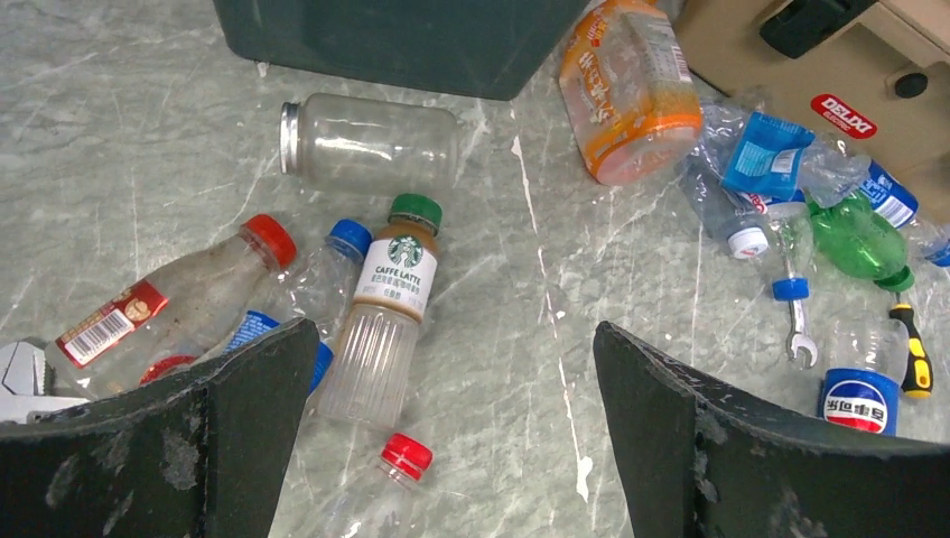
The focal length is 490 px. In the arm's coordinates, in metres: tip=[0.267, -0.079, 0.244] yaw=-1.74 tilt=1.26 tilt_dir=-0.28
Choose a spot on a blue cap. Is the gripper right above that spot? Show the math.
Blue cap: at (347, 238)
Going straight down, the gripper lands at: (377, 391)
Offset right in the image ≈ -0.027 m
Offset up in the image ≈ 0.112 m
Image right, in the arm's axes = (cos(yaw), sin(yaw)) = (cos(-1.74), sin(-1.74)) = (-0.168, -0.986)
Image up, in the arm's axes = (-sin(yaw), cos(yaw)) = (0.986, -0.168)
Move = offset right · image right + offset up · image up = -0.027 · (-0.168, -0.986) + 0.112 · (0.986, -0.168) = (0.115, 0.008) m
Goal = tip + move = (0.267, -0.079) + (0.115, 0.008) = (0.382, -0.071) m
Distance to move = √(0.115² + 0.008²) = 0.115 m
Lined up (within 0.02 m)? 0.115 ≥ 0.02, so no
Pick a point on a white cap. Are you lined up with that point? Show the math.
White cap: at (746, 241)
Going straight down, the gripper lands at: (377, 391)
Offset right in the image ≈ 0.337 m
Offset up in the image ≈ 0.152 m
Image right, in the arm's axes = (cos(yaw), sin(yaw)) = (cos(-1.74), sin(-1.74)) = (-0.168, -0.986)
Image up, in the arm's axes = (-sin(yaw), cos(yaw)) = (0.986, -0.168)
Move = offset right · image right + offset up · image up = 0.337 · (-0.168, -0.986) + 0.152 · (0.986, -0.168) = (0.093, -0.358) m
Goal = tip + move = (0.267, -0.079) + (0.093, -0.358) = (0.360, -0.437) m
Distance to move = √(0.093² + (-0.358)²) = 0.370 m
Lined up (within 0.02 m)? 0.370 ≥ 0.02, so no
